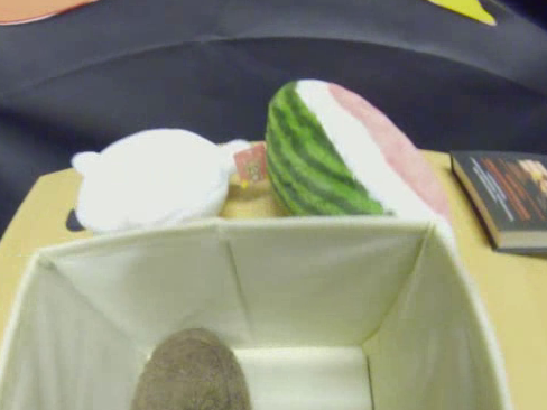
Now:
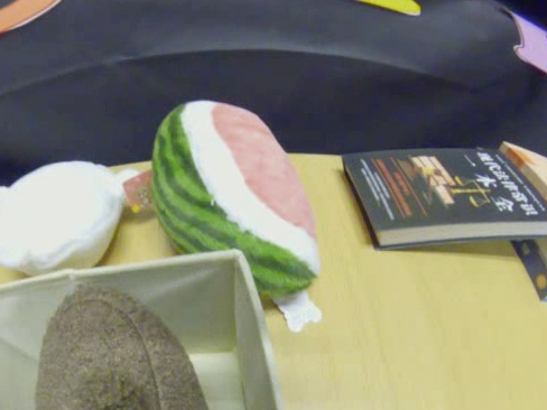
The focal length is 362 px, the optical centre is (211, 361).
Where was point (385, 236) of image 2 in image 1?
[504, 238]
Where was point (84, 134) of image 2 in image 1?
[174, 112]
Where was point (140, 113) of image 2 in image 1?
[234, 94]
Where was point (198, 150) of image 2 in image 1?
[327, 124]
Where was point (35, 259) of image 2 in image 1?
[133, 228]
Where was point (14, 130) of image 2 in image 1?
[97, 104]
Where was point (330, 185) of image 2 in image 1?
[441, 181]
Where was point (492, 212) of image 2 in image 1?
out of view
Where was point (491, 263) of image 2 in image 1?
out of view
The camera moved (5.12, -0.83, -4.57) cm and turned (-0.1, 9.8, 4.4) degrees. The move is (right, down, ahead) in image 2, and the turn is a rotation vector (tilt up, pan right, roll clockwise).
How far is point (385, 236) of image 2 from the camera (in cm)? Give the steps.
In image 1: (504, 238)
Lens distortion: too large to triangulate
Depth ≈ 35.8 cm
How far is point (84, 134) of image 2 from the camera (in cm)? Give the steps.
In image 1: (174, 112)
Lens distortion: too large to triangulate
Depth ≈ 48.3 cm
